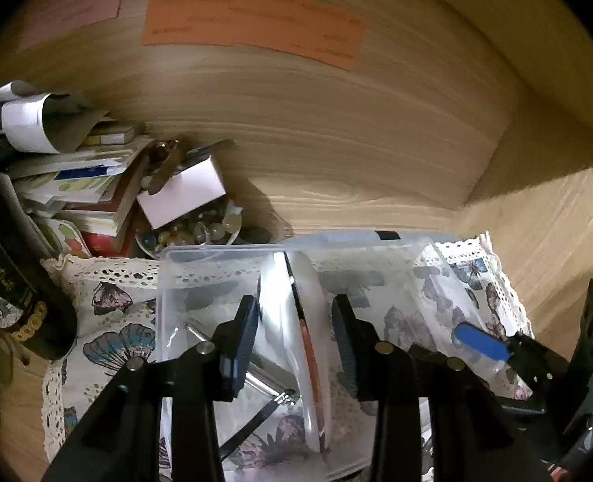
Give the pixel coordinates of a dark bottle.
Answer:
(8,270)

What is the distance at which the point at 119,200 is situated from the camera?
14.1cm

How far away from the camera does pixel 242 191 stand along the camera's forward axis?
0.277 meters

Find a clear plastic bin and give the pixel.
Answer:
[217,258]

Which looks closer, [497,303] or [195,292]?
[195,292]

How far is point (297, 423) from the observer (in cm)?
14.9

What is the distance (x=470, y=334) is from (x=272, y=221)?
26.3cm

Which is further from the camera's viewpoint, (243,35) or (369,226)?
(369,226)

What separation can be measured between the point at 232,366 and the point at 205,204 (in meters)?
0.151

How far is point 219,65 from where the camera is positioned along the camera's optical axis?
0.170m

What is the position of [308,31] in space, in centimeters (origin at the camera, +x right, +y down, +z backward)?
(1.1, -19.2, -16.1)

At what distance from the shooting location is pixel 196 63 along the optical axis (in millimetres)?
162

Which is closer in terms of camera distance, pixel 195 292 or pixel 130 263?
pixel 130 263

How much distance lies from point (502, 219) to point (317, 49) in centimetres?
38.3

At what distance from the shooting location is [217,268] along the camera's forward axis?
0.202 meters

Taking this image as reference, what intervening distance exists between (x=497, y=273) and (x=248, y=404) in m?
0.409

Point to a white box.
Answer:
[182,191]

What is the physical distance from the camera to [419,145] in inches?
11.09

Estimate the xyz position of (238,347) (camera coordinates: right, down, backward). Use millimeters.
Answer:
(-20, 37, -77)

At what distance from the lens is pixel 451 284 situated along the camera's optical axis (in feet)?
1.005
